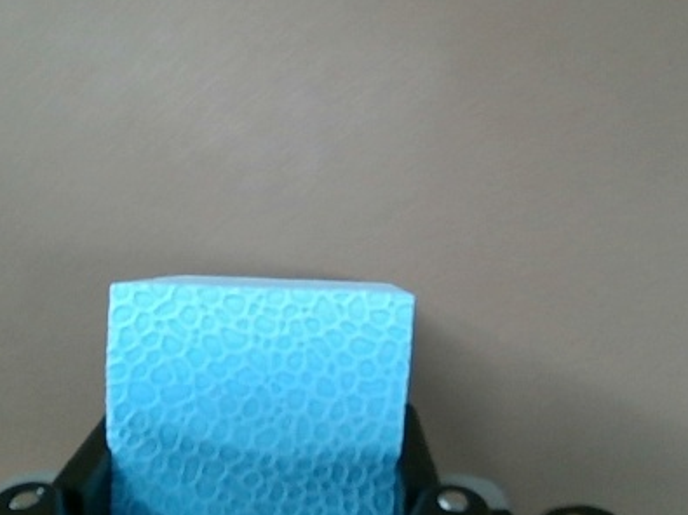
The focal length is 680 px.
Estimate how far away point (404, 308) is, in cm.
13.3
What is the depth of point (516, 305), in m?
0.195
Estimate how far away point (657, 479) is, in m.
0.188
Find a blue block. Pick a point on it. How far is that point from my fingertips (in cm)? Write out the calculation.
Where the fingertips would meet: at (266, 437), depth ~ 16.4 cm
Blue block: at (258, 390), depth ~ 13.3 cm
Ahead = object depth - fingertip depth = 13.3 - 16.4 = -3.1 cm
Right of the fingertips ~ 0.0 cm
Down from the fingertips ~ -2.1 cm
Distance = sqrt(ahead**2 + right**2 + down**2) = sqrt((-3.1)**2 + 0.0**2 + (-2.1)**2) = 3.7 cm
